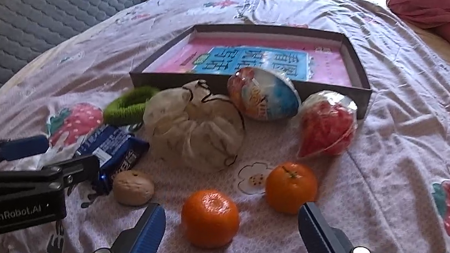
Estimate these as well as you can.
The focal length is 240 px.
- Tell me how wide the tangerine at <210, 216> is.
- Roughly 0.038 meters.
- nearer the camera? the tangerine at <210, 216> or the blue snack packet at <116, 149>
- The closer one is the tangerine.
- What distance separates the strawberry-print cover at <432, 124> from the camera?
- Estimated at 0.215 meters.
